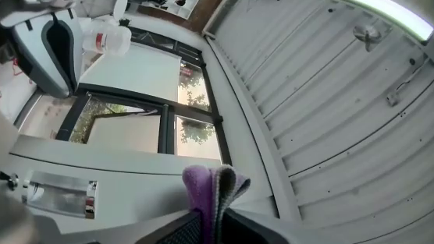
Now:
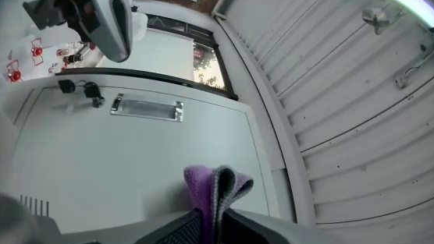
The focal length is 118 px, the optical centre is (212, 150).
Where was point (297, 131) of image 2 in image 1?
[284, 154]
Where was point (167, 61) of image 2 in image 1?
[151, 79]
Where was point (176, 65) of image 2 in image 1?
[161, 83]
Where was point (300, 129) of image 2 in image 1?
[288, 153]
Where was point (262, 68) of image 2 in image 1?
[248, 88]
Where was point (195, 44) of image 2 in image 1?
[183, 62]
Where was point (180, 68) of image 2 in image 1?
[164, 88]
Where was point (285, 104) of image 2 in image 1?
[271, 126]
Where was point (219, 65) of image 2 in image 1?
[206, 84]
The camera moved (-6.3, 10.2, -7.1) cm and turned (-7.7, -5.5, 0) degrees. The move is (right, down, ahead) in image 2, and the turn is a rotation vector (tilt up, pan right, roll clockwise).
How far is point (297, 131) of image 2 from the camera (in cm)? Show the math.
In image 1: (284, 154)
Lens distortion: too large to triangulate
Depth ≈ 106.7 cm
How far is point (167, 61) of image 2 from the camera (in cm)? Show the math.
In image 1: (151, 79)
Lens distortion: too large to triangulate
Depth ≈ 134.4 cm
